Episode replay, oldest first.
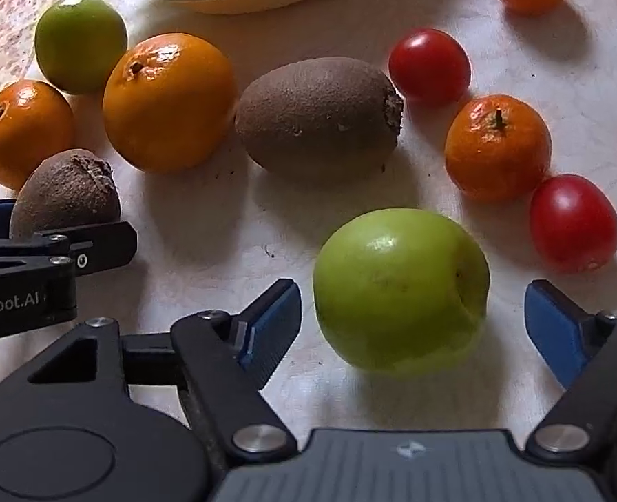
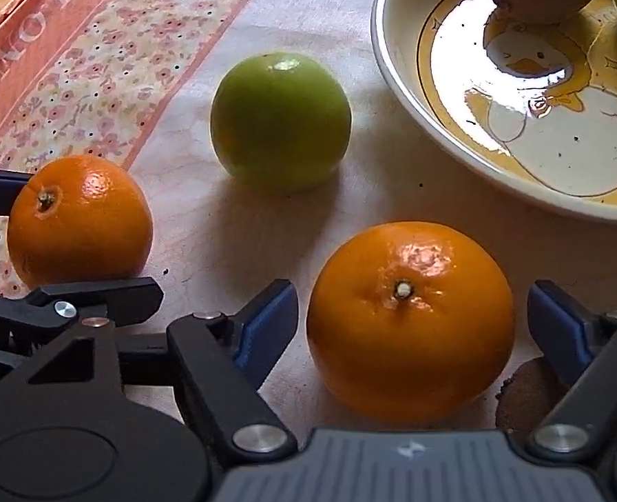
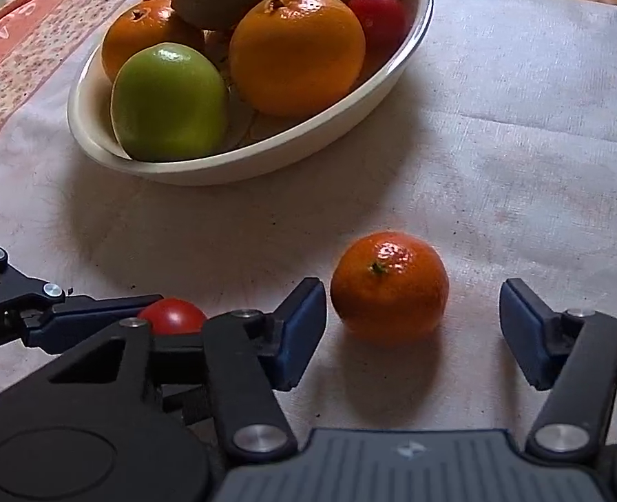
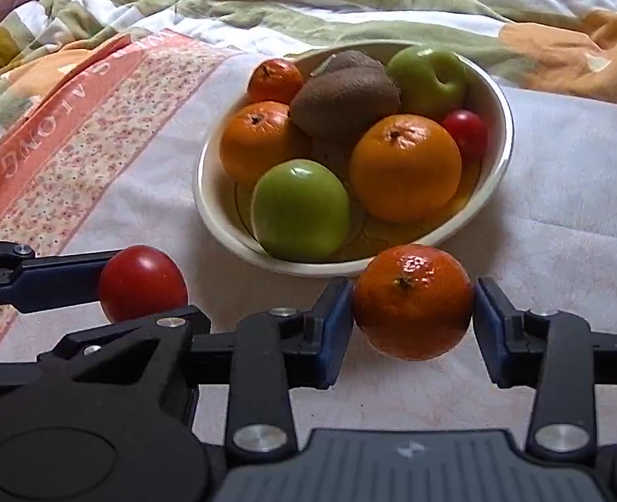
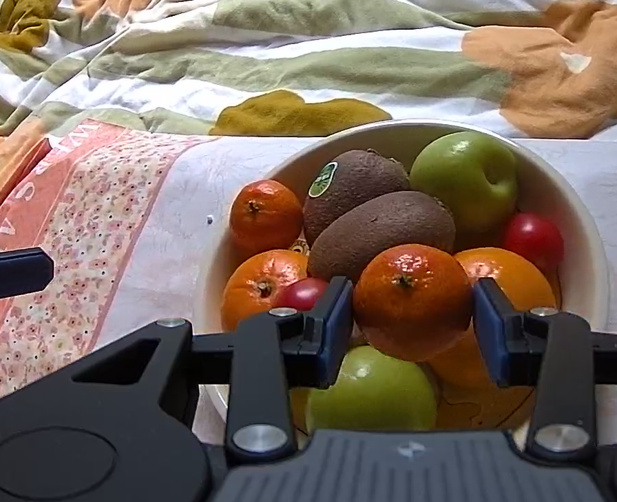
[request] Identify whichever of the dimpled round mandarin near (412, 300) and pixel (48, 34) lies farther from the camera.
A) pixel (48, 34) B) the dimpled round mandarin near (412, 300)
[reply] A
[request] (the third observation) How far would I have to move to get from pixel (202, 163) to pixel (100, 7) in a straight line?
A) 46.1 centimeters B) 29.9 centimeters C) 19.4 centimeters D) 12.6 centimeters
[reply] B
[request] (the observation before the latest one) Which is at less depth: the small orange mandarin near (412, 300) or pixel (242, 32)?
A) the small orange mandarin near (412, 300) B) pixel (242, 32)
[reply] A
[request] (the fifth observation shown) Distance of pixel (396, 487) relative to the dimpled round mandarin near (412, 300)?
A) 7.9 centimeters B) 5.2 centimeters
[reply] A
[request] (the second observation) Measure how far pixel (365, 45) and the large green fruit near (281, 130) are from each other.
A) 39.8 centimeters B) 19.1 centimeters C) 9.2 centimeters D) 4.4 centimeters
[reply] C
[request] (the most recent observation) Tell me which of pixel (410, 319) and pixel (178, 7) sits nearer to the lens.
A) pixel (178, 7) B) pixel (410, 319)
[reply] B
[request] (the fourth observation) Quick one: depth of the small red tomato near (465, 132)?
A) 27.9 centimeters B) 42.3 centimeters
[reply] A
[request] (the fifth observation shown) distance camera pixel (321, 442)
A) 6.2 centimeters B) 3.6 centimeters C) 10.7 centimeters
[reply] A
